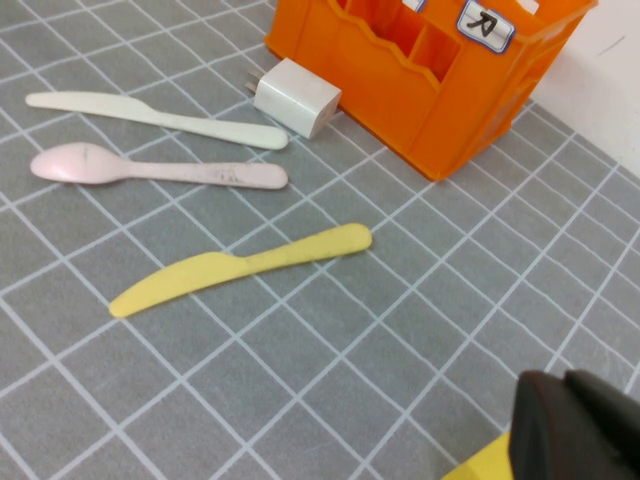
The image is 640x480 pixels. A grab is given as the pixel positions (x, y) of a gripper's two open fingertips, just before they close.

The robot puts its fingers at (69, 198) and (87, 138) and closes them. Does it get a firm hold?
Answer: Yes

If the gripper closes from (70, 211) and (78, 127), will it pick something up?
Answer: Yes

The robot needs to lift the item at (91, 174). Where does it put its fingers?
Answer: [[70, 197], [86, 139]]

